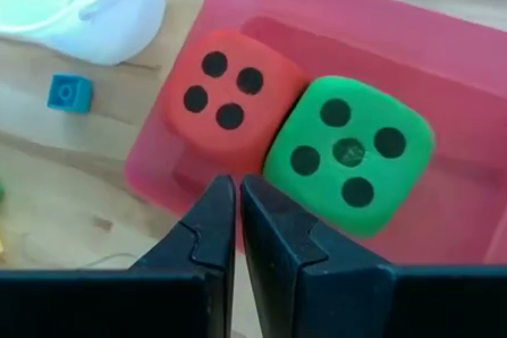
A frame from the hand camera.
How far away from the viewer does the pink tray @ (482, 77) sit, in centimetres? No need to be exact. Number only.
26
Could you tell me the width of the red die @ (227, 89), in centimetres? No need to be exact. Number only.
8
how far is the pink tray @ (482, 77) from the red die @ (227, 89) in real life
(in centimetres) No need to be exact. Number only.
19
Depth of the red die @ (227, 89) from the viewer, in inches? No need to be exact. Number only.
9
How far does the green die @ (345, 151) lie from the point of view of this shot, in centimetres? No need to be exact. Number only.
21
